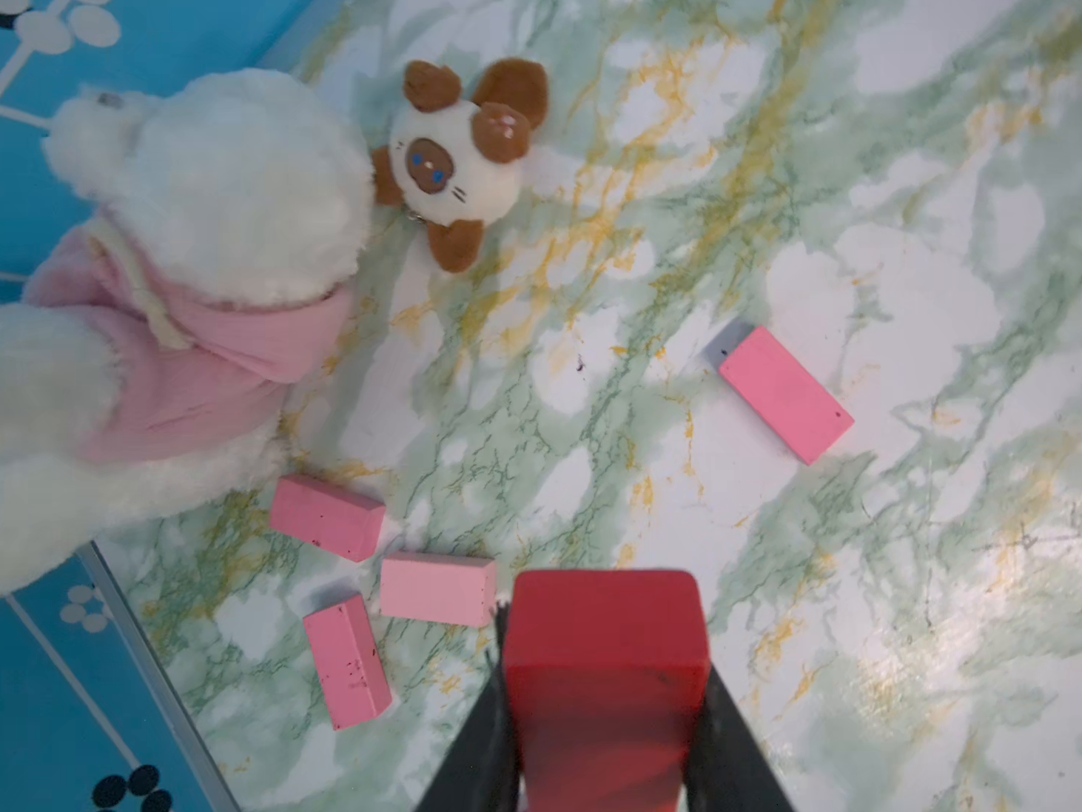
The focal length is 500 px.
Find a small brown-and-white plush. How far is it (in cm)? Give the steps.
Position in the image: (451, 160)
Opposite edges: (392, 127), (521, 178)
Size in pixels = sqrt((521 - 392)^2 + (178 - 127)^2) = 139 px
True size: about 7.0 cm
Depth = focal length * true size / size in pixels = 500 * 7.0 / 139 = 25.2 cm
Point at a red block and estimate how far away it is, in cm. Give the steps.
Position in the image: (605, 644)
Opposite edges: (510, 703), (702, 701)
Size in pixels = sqrt((702 - 510)^2 + (703 - 701)^2) = 192 px
True size: about 2.9 cm
Depth = focal length * true size / size in pixels = 500 * 2.9 / 192 = 7.6 cm
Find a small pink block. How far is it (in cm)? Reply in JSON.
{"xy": [787, 397], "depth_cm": 24.2}
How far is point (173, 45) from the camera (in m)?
0.306
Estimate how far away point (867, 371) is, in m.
0.247
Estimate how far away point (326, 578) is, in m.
0.289
